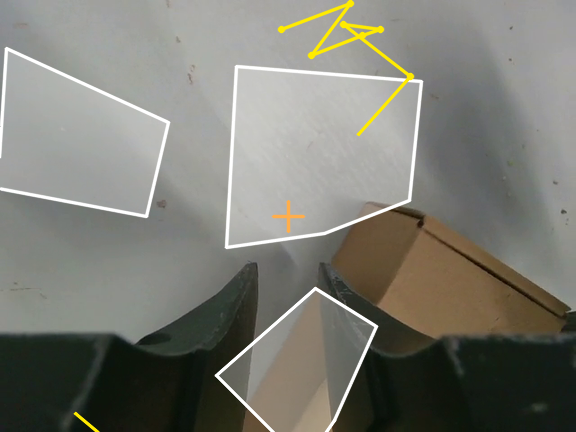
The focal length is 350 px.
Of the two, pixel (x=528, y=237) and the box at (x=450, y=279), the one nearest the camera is the box at (x=450, y=279).
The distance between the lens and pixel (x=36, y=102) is 140 mm.
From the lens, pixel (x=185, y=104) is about 152 mm away.
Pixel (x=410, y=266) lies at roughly 129 mm from the camera.
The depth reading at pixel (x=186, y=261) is 163 mm.
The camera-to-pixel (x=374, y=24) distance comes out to 162 mm.
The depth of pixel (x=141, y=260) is 159 mm.
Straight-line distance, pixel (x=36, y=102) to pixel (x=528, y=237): 252 mm.
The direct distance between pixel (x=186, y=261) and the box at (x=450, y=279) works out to 111 mm.
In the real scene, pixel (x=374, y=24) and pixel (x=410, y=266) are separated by 114 mm, point to point.
